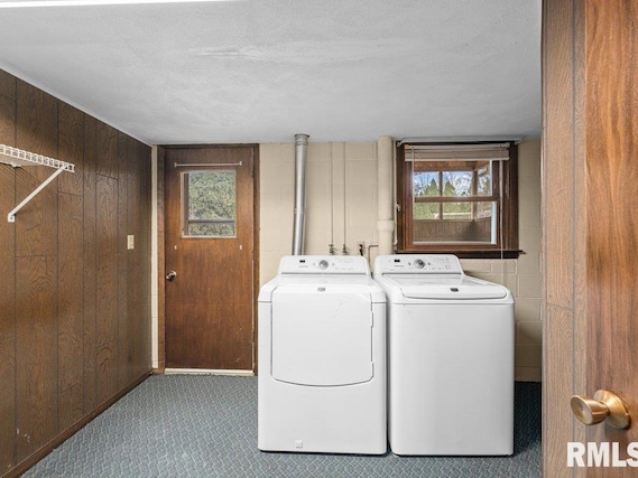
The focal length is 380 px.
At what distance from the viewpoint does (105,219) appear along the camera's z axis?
105 inches

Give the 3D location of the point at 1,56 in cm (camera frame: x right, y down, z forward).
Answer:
(-145, -83, 172)

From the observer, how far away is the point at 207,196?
3.39 m

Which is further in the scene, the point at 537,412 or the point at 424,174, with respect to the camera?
the point at 424,174

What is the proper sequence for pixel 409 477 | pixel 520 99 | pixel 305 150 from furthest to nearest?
1. pixel 305 150
2. pixel 520 99
3. pixel 409 477

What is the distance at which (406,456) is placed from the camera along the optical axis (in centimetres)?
214

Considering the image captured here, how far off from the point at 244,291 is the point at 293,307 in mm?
1283

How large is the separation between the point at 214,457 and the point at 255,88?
207 cm

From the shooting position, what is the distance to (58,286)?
7.20 feet

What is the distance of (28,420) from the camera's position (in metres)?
1.96

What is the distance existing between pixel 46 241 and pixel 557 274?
2.40 meters

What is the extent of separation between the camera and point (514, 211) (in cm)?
319

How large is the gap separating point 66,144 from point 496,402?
9.50ft

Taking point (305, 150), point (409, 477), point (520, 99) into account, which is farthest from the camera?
point (305, 150)

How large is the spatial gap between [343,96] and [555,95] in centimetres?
140

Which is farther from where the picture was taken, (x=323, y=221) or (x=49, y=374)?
(x=323, y=221)

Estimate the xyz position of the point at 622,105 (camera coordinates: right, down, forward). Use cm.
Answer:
(53, -23, 67)

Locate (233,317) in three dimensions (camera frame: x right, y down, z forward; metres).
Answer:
(-0.75, 0.69, 3.33)

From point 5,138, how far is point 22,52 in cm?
42

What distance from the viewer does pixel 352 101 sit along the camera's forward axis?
2.32 metres

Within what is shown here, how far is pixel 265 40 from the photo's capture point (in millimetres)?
1606

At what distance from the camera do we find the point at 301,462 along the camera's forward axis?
209 centimetres

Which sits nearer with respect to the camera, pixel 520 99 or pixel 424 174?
pixel 520 99
